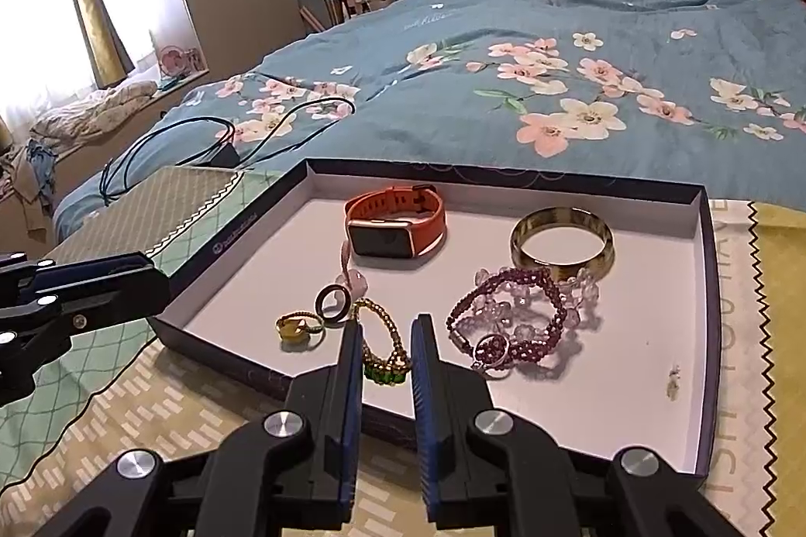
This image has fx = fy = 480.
Side to side, the width of the orange-strapped watch at pixel 395,231 is about 6.1 cm.
Comparing the orange-strapped watch at pixel 395,231 and the tray at pixel 641,378, the smaller distance from the camera belongs to the tray.
